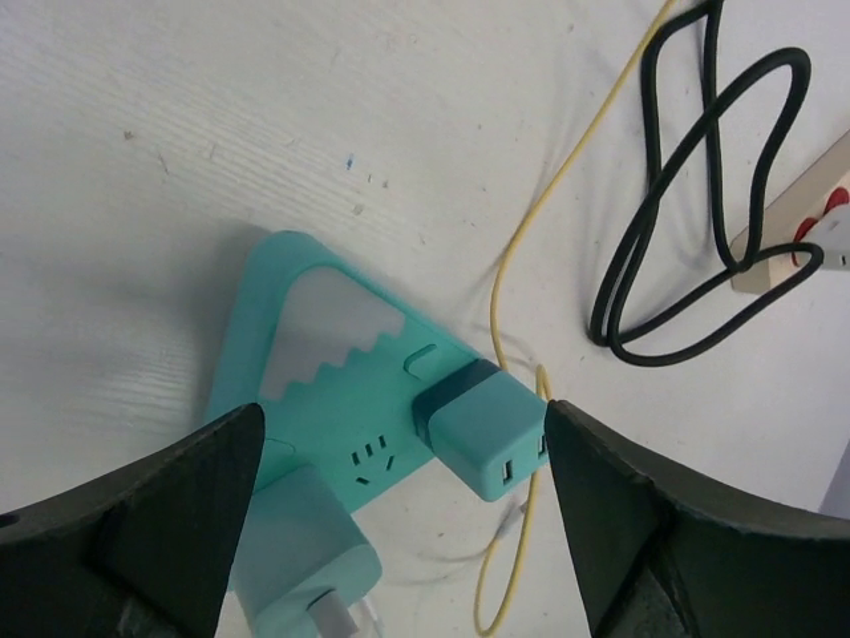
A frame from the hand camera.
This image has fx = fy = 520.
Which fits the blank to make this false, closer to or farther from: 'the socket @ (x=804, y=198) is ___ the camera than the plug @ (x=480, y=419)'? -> Closer to
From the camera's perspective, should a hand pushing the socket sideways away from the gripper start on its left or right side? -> Left
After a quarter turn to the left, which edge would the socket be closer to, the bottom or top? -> Top
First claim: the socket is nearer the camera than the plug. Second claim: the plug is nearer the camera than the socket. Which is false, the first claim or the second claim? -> The first claim
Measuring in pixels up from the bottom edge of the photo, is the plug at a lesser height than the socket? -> Yes
